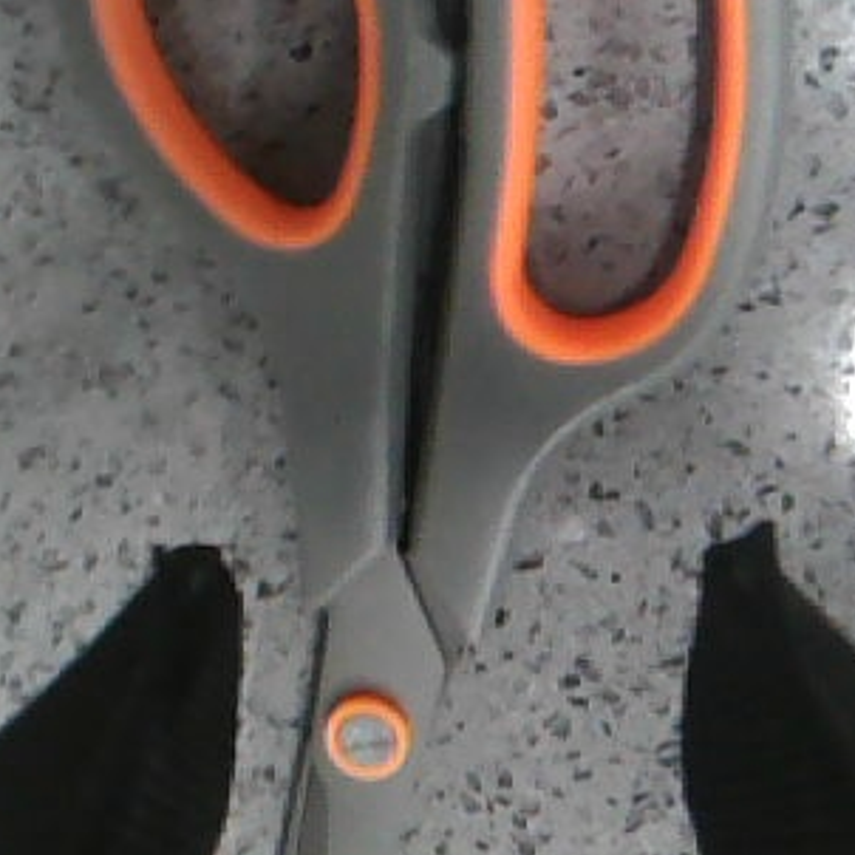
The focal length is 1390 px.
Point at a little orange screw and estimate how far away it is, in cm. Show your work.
Position in the image: (369, 740)
Endpoints: (336, 704), (400, 769)
Apparent size = sqrt((400 - 336)**2 + (769 - 704)**2) = 91 px
Physical size ~ 1.1 cm
Distance from the camera = focal length * physical size / apparent size = 1390 * 1.1 / 91 = 16.8 cm
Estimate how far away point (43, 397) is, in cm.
17.4
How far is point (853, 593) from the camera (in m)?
0.168
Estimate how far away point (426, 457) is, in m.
0.160
